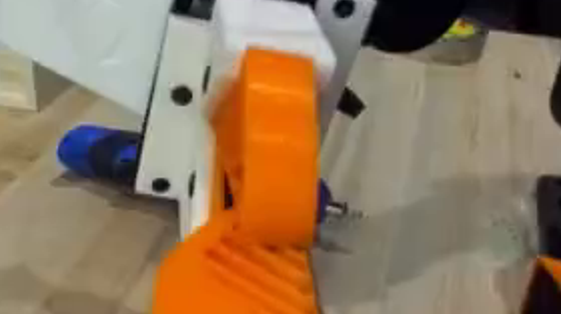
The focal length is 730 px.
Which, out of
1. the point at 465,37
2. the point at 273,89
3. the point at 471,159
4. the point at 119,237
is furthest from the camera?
the point at 465,37

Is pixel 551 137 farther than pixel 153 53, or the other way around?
pixel 551 137

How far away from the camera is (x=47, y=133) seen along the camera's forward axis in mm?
609

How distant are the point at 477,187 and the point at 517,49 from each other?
355 millimetres

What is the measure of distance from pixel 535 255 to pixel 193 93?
0.34 metres

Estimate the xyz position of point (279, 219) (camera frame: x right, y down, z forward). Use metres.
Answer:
(0.000, 0.015, 0.181)

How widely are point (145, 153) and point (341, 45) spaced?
8.1 cm

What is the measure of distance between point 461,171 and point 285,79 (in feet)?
1.46

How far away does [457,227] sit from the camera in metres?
0.54

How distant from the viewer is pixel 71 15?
11.34 inches

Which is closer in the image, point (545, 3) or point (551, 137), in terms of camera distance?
point (551, 137)

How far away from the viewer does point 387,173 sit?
599mm

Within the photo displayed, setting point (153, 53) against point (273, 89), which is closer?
point (273, 89)

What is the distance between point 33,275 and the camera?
1.436 feet

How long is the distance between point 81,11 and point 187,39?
0.194 feet

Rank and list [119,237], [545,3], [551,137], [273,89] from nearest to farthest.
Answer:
[273,89] → [119,237] → [551,137] → [545,3]

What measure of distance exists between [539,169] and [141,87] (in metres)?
0.44

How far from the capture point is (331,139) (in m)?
0.65

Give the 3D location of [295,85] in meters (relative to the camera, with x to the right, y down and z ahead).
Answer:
(0.004, -0.019, 0.195)

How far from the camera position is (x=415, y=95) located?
2.453ft

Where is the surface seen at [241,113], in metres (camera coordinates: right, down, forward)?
(-0.010, -0.011, 0.193)

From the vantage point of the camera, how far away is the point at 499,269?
497 millimetres

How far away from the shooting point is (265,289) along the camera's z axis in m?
0.17
